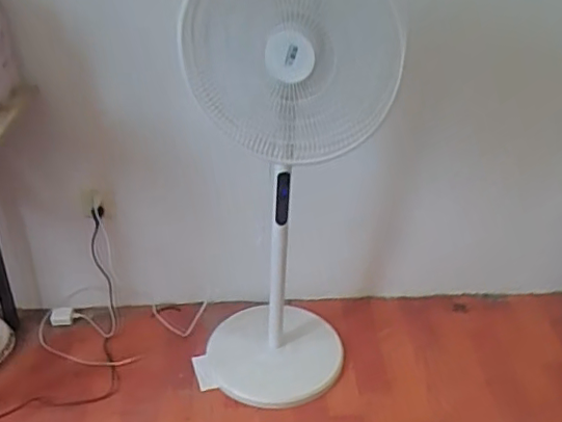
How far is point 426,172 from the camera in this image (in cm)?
143.1

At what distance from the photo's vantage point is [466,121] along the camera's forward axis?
4.373 ft

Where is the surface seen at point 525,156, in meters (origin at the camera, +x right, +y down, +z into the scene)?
(0.571, -0.125, 1.468)

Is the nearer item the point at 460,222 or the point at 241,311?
the point at 460,222

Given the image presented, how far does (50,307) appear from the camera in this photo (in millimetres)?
1888

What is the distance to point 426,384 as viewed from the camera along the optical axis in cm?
165.5

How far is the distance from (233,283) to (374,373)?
47.6cm

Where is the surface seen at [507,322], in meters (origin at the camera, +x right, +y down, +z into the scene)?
(0.688, 0.340, 1.859)

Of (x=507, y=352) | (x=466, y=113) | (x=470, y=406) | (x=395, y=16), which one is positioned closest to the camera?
(x=395, y=16)

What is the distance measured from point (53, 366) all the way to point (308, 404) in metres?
0.727

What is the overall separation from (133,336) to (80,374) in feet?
0.580

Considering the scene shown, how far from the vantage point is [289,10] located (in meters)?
1.097

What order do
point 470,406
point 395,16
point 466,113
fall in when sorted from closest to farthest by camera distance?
1. point 395,16
2. point 466,113
3. point 470,406

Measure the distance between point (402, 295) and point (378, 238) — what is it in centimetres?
29.8

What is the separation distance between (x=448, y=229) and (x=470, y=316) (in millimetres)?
382

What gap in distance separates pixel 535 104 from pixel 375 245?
0.552 meters

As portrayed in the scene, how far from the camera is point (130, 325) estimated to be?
181.1cm

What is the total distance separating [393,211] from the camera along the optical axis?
1.563 meters

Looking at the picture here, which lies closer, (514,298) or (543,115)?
(543,115)

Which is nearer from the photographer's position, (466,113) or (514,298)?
(466,113)

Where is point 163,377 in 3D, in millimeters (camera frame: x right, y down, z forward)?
(-319, 453, 1662)

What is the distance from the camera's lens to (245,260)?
171.1 centimetres

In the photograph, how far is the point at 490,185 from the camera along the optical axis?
152.8 cm
